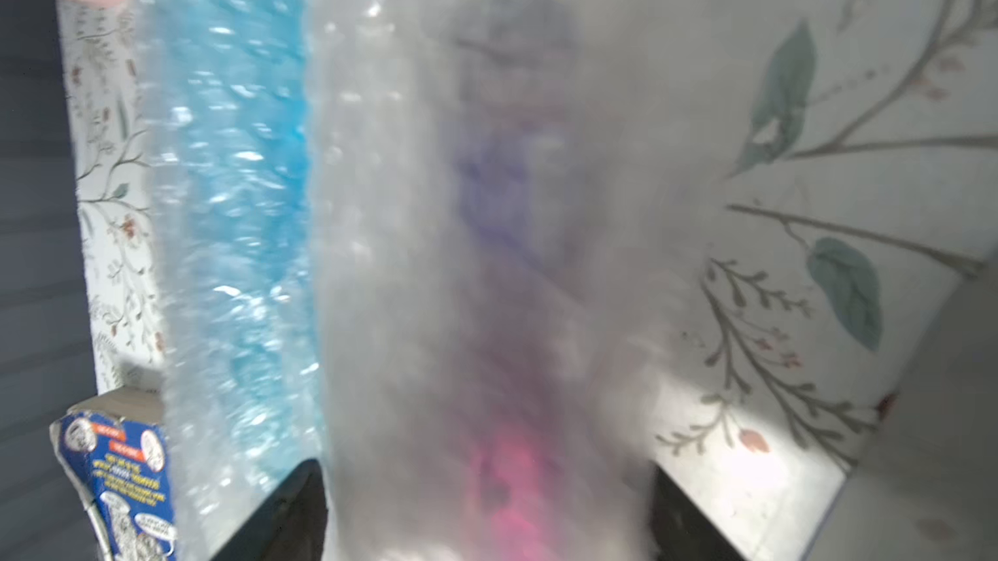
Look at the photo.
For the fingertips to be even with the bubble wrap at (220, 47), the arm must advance 37 millimetres.
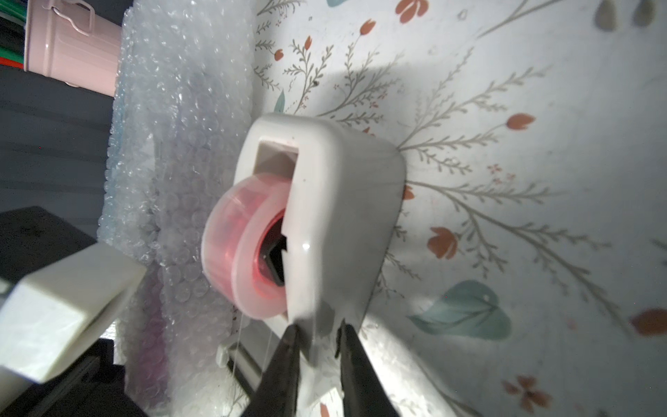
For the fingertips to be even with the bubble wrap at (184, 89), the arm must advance 87 millimetres.
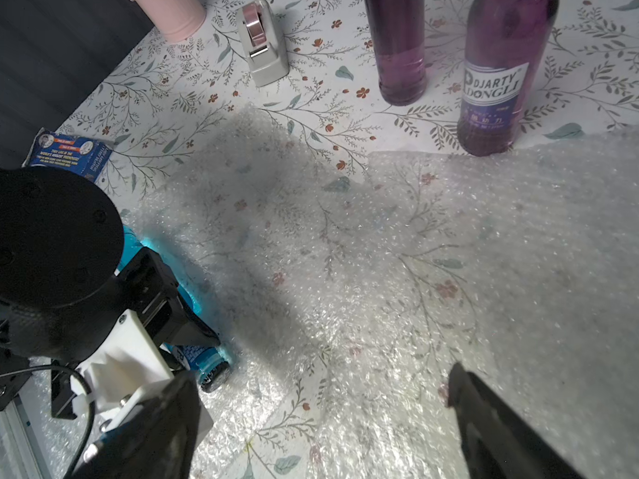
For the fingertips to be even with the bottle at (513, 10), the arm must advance 159 millimetres.
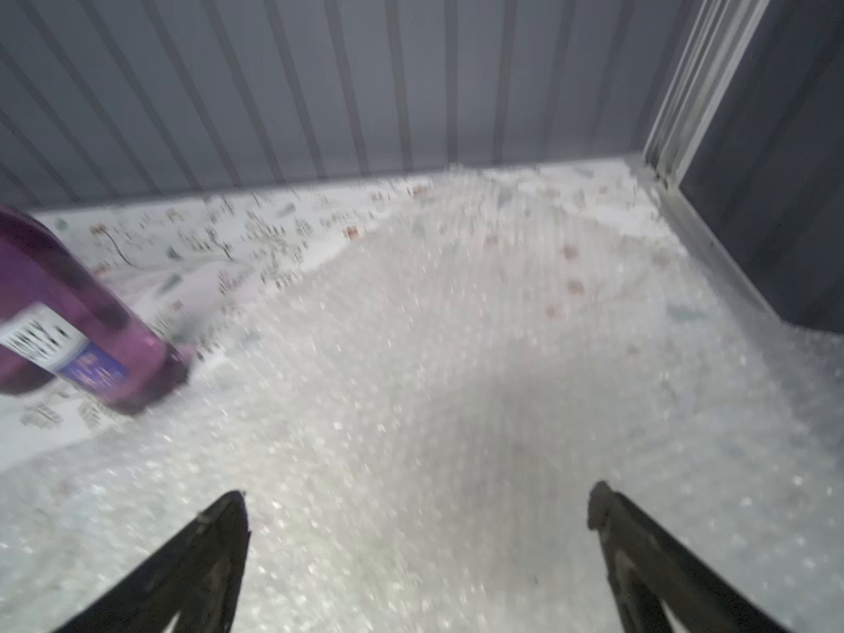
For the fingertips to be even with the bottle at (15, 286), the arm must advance 91 millimetres.
